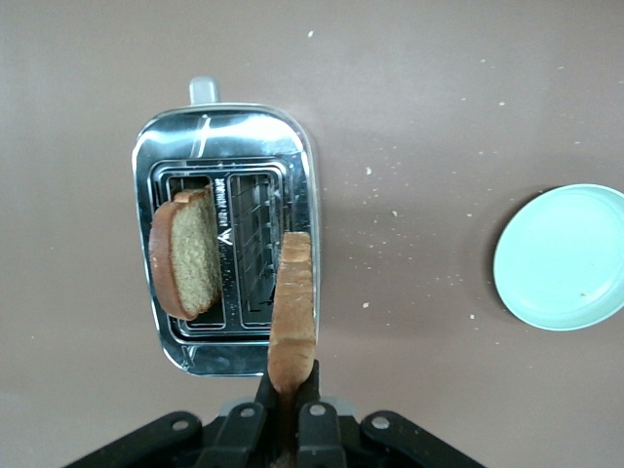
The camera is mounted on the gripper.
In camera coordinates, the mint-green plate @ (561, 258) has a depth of 49.9 centimeters.
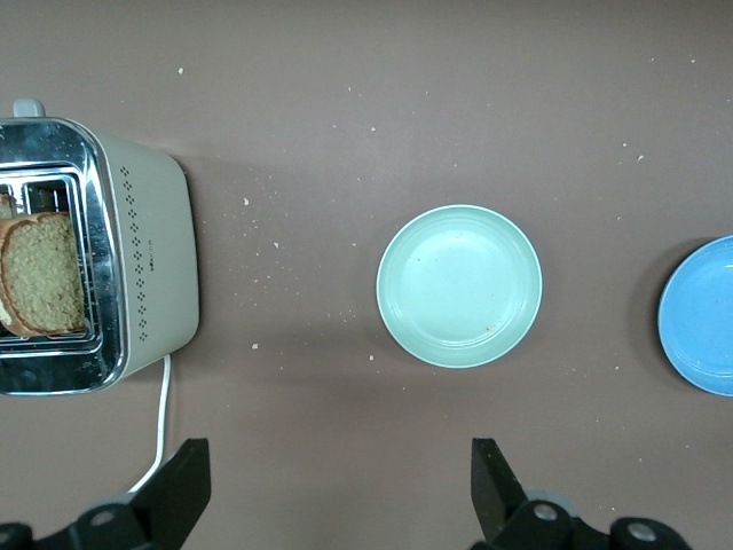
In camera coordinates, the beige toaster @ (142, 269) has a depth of 42.7 centimeters.
